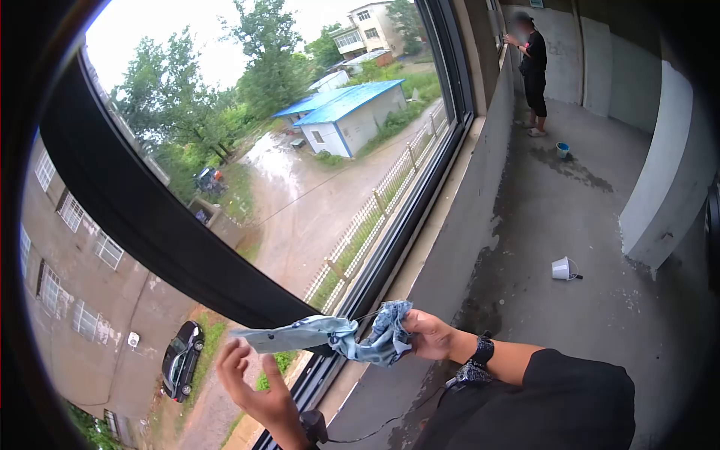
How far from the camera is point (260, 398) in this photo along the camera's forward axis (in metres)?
0.189

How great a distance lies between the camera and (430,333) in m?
0.328

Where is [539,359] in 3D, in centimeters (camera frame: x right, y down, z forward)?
(29.1, 21.2, 28.1)

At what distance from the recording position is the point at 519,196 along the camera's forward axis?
5.701 ft

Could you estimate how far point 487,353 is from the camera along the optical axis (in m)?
0.323

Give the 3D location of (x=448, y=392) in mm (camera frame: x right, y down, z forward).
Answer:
(203, 416, 495)

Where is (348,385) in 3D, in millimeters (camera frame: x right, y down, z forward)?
(-60, 365, 487)

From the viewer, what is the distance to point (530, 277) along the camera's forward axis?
1.386 metres

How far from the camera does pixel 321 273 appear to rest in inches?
224.79

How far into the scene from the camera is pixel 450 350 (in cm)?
34.0

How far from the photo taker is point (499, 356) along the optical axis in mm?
318

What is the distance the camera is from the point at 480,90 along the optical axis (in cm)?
86.7
